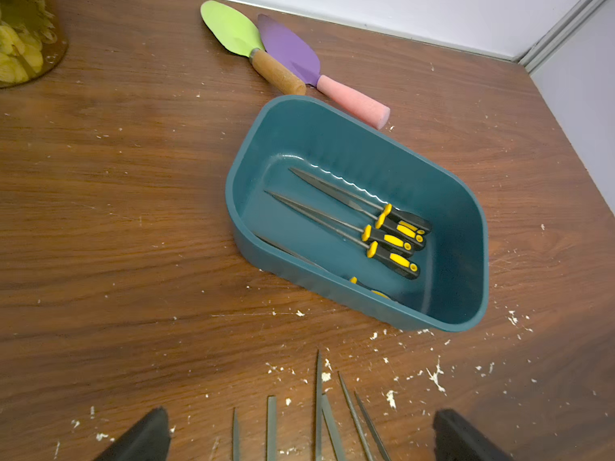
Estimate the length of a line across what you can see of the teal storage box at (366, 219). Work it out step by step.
True span ≈ 24.9 cm
Opposite edges: (235, 159), (488, 276)
Span in the image = √((488 - 235)² + (276 - 159)²) = 279 px
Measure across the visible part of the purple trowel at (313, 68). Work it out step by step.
True span ≈ 21.5 cm
Opposite edges: (257, 24), (384, 124)
Span in the image = √((384 - 257)² + (124 - 24)²) = 162 px
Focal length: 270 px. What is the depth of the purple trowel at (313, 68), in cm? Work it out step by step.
Distance = focal length · true span / span in the image = 270 · 21.5 / 162 = 35.8 cm
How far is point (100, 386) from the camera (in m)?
0.20
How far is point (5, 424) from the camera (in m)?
0.17
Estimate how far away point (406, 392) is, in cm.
26.4
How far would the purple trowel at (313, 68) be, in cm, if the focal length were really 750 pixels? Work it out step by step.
Distance = focal length · true span / span in the image = 750 · 21.5 / 162 = 99.5 cm
